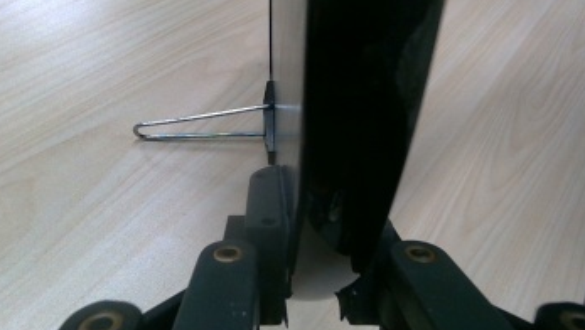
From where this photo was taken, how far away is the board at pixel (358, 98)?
Roughly 5 centimeters from the viewpoint.
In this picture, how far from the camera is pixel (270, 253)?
Estimated at 8 centimeters.
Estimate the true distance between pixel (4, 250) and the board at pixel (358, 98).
I'd say 17 centimeters.
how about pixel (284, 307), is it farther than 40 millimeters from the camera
Yep.
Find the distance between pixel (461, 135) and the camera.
Pixel (461, 135) sits about 25 centimeters away.
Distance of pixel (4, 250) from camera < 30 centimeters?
Yep.
